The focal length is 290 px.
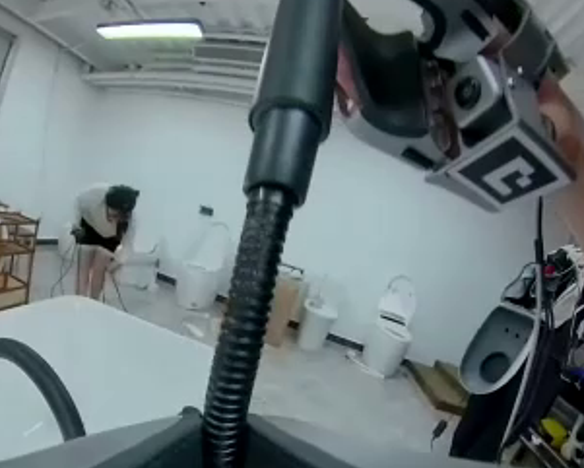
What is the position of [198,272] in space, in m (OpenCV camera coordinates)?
(-0.965, 0.402, 2.944)

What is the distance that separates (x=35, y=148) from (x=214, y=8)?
110.92 inches

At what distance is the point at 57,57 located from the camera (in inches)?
112.23

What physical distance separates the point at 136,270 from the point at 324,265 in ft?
7.199

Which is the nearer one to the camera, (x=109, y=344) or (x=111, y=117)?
(x=109, y=344)

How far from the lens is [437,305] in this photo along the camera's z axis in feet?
11.188

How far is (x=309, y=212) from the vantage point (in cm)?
355.5

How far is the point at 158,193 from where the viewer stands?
3660 millimetres

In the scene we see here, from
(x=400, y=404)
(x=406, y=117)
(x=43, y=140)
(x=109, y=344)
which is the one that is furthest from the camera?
(x=43, y=140)

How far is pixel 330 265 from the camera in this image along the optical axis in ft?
11.500

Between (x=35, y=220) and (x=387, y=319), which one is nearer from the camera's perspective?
(x=35, y=220)

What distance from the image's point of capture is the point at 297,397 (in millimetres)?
1978

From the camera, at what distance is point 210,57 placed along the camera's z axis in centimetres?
288.4

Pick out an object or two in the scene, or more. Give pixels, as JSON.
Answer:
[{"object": "black ribbed hose", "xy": [231, 331]}]

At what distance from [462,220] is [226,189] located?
9.482 feet

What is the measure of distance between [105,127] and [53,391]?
466.6 centimetres

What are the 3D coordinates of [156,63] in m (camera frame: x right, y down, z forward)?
(-1.674, -2.331, 3.385)

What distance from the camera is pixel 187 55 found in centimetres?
325.4
